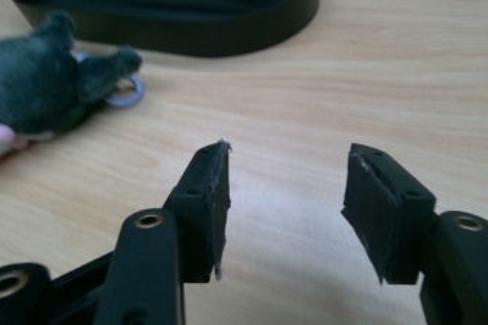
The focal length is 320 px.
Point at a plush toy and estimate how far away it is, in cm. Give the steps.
Position in the image: (32, 88)
Opposite edges: (7, 39), (55, 136)
Apparent span = sqrt((55 - 7)^2 + (136 - 39)^2) = 108 px
Real span: about 6.1 cm
Distance = focal length * real span / apparent span = 320 * 6.1 / 108 = 18.1 cm
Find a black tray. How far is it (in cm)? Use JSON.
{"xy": [210, 20], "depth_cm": 20.6}
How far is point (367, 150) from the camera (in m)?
0.10
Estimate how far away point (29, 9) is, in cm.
26.1
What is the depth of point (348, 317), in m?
0.12
